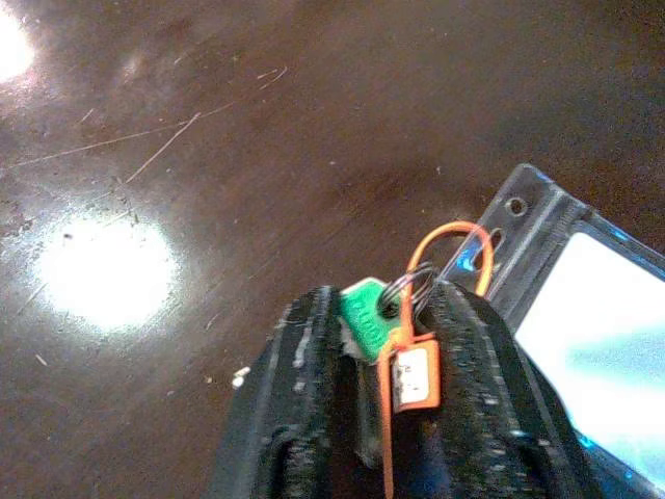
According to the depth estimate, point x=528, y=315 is 12 centimeters from the camera.
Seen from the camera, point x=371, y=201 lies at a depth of 13 centimeters.
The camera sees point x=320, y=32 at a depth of 16 centimeters.
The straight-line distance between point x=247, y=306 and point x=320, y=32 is 10 centimeters.
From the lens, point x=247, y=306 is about 12 centimeters away.
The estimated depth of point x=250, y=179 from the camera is 14 centimeters.
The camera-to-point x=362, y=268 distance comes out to 13 centimeters.
